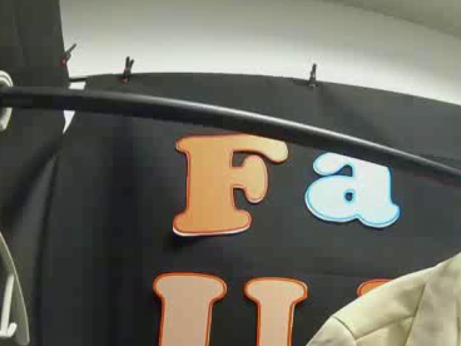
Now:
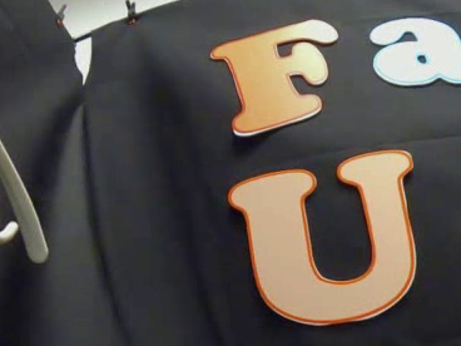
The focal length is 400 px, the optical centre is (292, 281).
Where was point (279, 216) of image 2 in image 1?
[190, 310]
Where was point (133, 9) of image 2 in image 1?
[130, 67]
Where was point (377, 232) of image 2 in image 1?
[263, 343]
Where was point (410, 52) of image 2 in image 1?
[341, 187]
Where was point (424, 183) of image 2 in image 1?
[310, 312]
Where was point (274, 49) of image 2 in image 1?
[230, 156]
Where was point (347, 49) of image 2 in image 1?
[290, 172]
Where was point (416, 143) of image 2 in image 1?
[316, 276]
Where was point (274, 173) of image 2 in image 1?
[195, 274]
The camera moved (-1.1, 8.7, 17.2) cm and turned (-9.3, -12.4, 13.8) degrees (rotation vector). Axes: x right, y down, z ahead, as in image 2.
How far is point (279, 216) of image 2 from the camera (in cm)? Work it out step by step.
In image 1: (190, 310)
Lens distortion: too large to triangulate
Depth by eye ≈ 69.9 cm
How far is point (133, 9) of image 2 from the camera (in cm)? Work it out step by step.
In image 1: (130, 67)
Lens distortion: too large to triangulate
Depth by eye ≈ 80.0 cm
